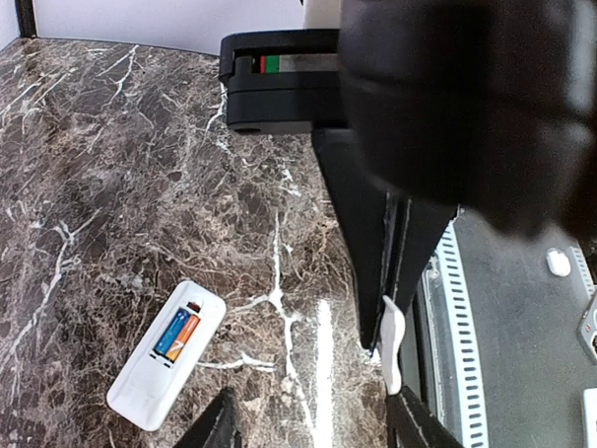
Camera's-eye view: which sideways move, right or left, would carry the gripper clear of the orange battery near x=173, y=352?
Right

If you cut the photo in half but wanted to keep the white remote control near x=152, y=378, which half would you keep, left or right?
Left

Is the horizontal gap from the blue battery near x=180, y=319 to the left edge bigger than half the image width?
No

